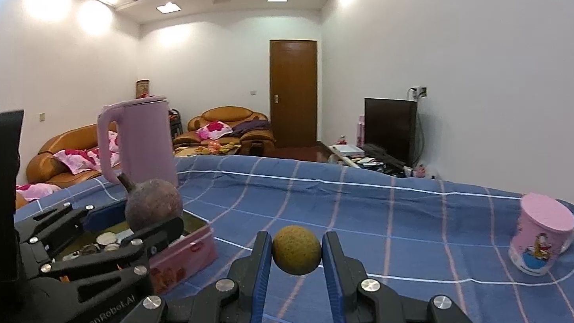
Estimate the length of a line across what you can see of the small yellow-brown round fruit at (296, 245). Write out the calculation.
Real size: about 2.5 cm
Opposite edges: (296, 225), (296, 275)
Apparent size = 275 - 225 = 50 px
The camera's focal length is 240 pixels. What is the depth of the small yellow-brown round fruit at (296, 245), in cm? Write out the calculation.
Distance = focal length * real size / apparent size = 240 * 2.5 / 50 = 12.0 cm
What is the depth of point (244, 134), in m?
3.392
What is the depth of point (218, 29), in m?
3.723
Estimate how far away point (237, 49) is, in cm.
389.2
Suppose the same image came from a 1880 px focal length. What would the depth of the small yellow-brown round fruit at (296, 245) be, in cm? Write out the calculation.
Distance = focal length * real size / apparent size = 1880 * 2.5 / 50 = 94.0 cm
